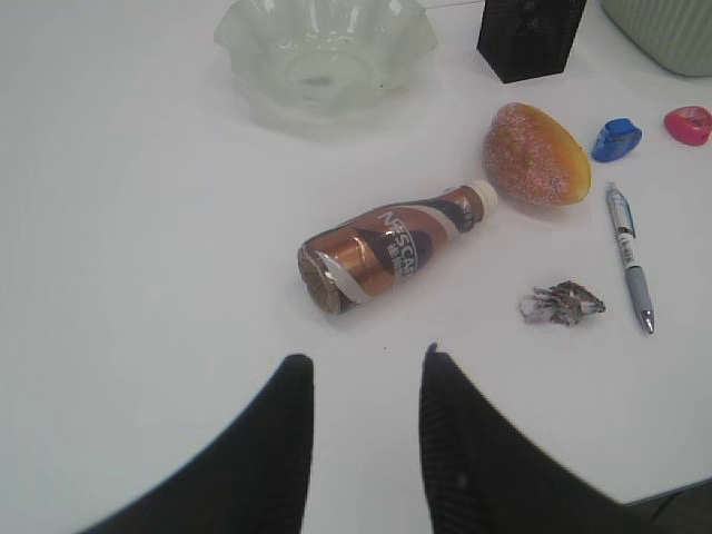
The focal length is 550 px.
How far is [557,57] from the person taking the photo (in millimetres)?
584

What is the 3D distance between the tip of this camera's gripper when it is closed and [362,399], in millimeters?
260

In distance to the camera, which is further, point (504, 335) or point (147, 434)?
point (504, 335)

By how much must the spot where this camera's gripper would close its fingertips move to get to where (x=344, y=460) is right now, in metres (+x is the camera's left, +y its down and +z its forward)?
(0.010, 0.101, 0.226)

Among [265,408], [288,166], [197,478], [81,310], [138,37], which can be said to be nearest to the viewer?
[197,478]

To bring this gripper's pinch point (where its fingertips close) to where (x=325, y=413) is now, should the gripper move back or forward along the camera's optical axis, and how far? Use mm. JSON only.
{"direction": "forward", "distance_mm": 245}

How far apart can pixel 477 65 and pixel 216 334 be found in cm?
41.6

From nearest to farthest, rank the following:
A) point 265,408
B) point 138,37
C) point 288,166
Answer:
point 265,408, point 288,166, point 138,37

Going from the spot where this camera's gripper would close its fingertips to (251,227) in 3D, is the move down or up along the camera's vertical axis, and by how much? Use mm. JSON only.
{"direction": "up", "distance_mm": 50}

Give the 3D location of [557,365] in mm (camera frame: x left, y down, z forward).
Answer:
(-141, 82, 386)

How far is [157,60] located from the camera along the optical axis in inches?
24.54

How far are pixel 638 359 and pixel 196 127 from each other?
44.2cm

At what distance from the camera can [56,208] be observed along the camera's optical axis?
1.587ft

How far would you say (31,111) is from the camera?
0.569 metres

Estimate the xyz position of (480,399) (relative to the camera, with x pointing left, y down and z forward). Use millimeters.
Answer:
(-22, 27, 97)

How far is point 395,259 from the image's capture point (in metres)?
0.386

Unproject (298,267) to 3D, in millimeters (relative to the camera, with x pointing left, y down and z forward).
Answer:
(43, 14, 403)

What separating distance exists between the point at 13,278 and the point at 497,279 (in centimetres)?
38.3

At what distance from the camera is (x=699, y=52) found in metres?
0.565

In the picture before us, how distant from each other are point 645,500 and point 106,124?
0.555m

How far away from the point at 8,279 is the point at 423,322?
32.8 cm

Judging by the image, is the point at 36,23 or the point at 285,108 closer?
the point at 285,108

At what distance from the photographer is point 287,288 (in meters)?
0.428

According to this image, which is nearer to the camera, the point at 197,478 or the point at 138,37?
the point at 197,478

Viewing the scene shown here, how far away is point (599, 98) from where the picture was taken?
1.883 feet

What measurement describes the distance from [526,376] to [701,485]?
120 mm

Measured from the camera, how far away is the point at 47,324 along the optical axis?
41.1cm
